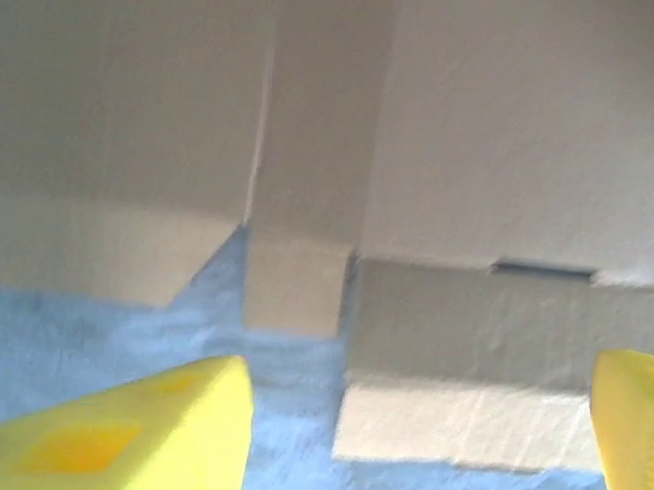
Looking at the image, is the sheet at (520, 31) situated on the gripper's left or right? Return JSON.
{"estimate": "right"}
How far does the hand have to reach forward to get level with the sheet at (520, 31)? Report lengths in m. Return JSON.
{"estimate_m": 0.145}
My hand camera: how far up or down to the sheet at (520, 31) from my aim? Report lengths in m. Return JSON. Count down as positive.
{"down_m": -0.024}
